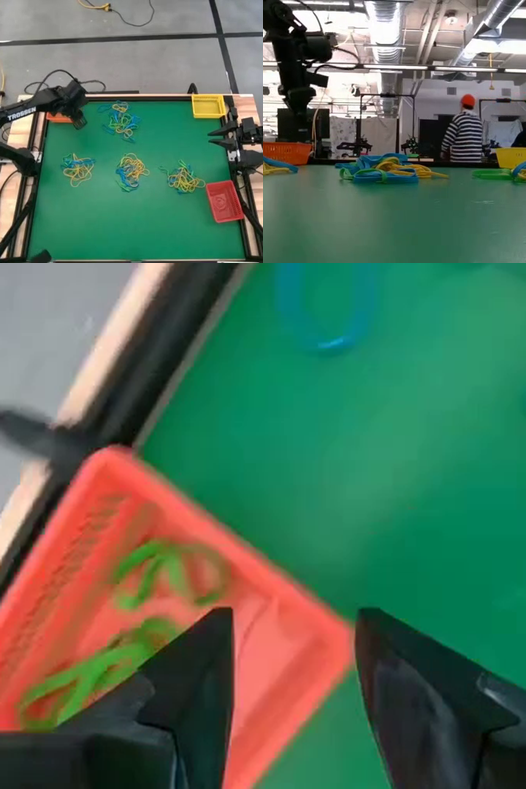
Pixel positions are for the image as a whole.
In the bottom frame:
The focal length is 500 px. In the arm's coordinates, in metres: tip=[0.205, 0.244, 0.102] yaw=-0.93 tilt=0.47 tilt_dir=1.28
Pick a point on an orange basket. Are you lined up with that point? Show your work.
Orange basket: pixel (135, 634)
Going straight down, the gripper lands at: (327, 611)
Gap right in the picture ~ -0.096 m
Gap up in the picture ~ -0.018 m
Picture right, in the arm's axes = (cos(yaw), sin(yaw)) = (cos(-0.93), sin(-0.93)) = (0.598, -0.802)
Picture up, in the arm's axes = (-sin(yaw), cos(yaw)) = (0.802, 0.598)
Move = gap right * picture right + gap up * picture up = -0.096 * (0.598, -0.802) + (-0.018) * (0.802, 0.598) = (-0.072, 0.066) m
Goal = tip + move = (0.205, 0.244) + (-0.072, 0.066) = (0.133, 0.310) m
Distance to move = sqrt((-0.072)**2 + 0.066**2) = 0.098 m
Lined up (within 0.02 m)? 0.098 >= 0.02, so no
